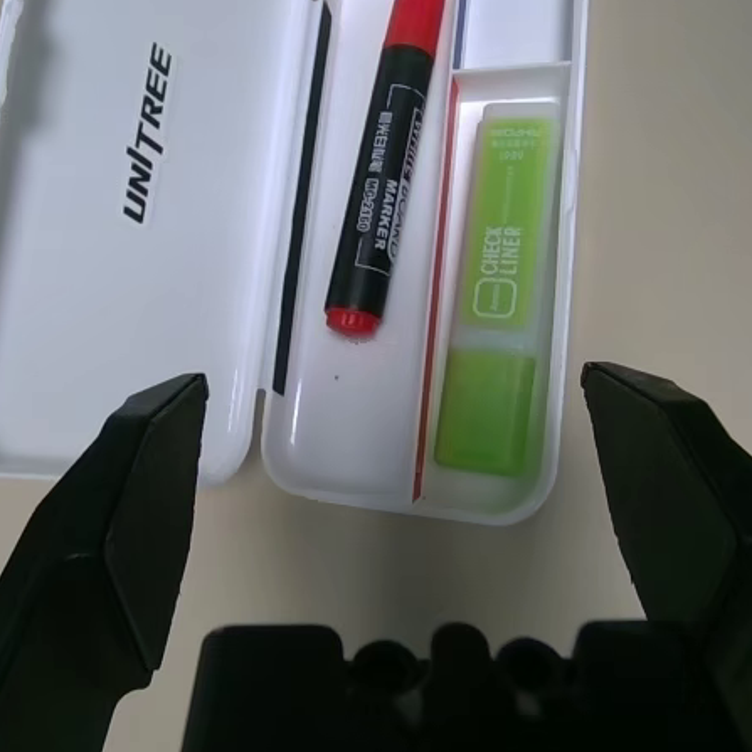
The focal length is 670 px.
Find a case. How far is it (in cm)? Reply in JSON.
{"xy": [174, 108], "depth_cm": 19.3}
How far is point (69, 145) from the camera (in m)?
0.17
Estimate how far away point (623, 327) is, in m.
0.19
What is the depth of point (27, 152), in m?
0.17
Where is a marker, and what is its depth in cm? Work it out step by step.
Pixel: (381, 180)
Edge pixels: (360, 145), (416, 157)
Apparent size = sqrt((416 - 360)^2 + (157 - 145)^2) = 57 px
Real size: about 1.8 cm
Distance = focal length * real size / apparent size = 670 * 1.8 / 57 = 21.2 cm
